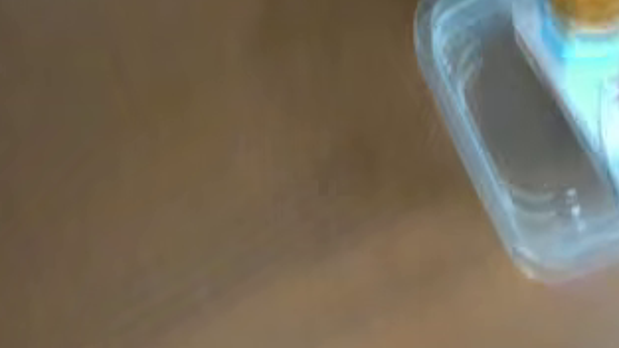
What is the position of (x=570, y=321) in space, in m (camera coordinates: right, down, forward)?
(0.153, 0.086, 0.362)

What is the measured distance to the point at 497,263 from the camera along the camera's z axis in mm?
370

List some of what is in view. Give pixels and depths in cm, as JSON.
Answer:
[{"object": "container", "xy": [483, 161], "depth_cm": 37.2}]

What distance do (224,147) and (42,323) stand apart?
0.537 ft

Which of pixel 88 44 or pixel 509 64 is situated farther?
pixel 88 44

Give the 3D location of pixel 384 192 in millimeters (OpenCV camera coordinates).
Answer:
(45, 11, 382)

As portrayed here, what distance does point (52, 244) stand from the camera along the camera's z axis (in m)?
0.418

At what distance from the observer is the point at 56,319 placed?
16.41 inches

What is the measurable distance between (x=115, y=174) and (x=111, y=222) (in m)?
0.030

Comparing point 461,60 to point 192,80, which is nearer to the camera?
point 461,60

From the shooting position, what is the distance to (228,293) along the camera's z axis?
0.398 metres

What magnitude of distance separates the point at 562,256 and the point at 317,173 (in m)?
0.153

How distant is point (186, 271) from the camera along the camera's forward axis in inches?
15.84

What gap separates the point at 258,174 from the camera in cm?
39.6

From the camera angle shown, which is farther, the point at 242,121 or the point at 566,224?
the point at 242,121

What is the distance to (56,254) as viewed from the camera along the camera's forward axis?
0.417m

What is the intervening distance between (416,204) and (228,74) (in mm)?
139

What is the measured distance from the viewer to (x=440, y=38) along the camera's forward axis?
0.975 ft
